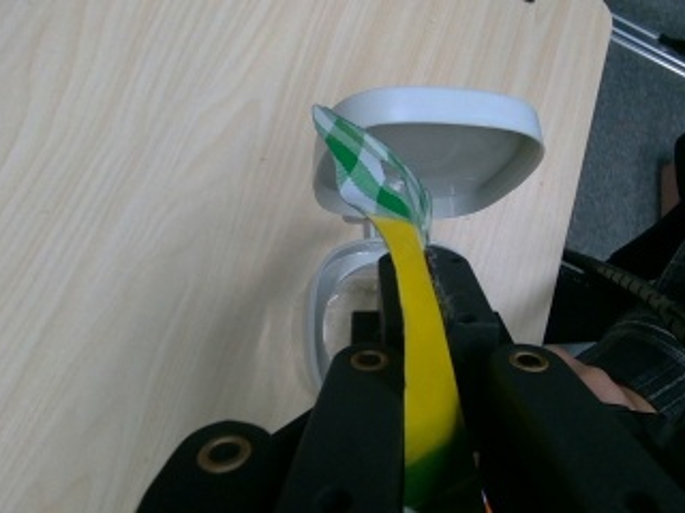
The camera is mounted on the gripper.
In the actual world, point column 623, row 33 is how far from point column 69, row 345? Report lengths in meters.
Around 1.483 meters.

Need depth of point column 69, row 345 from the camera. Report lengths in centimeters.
I'd say 26.8 centimeters.

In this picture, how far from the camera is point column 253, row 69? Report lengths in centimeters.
Close to 31.9 centimeters.

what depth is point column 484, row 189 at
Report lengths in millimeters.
Looks like 183 millimeters.

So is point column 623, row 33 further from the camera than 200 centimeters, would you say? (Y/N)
N

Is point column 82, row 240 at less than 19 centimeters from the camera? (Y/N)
N

